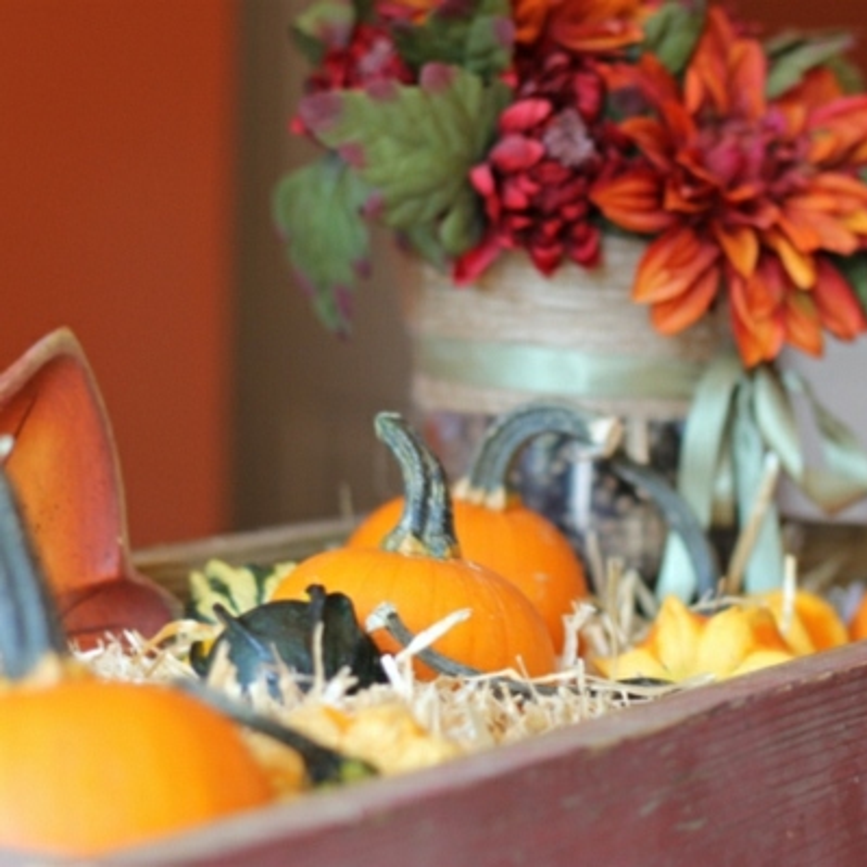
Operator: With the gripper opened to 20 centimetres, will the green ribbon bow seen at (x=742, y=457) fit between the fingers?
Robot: Yes.
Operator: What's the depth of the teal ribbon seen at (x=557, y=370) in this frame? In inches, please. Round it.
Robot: Estimated at 44 inches.
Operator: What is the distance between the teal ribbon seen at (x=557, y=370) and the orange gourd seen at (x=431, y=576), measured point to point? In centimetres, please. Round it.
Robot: About 21 centimetres, straight-line.
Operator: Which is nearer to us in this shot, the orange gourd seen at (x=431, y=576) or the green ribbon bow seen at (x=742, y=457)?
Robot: That would be the orange gourd.
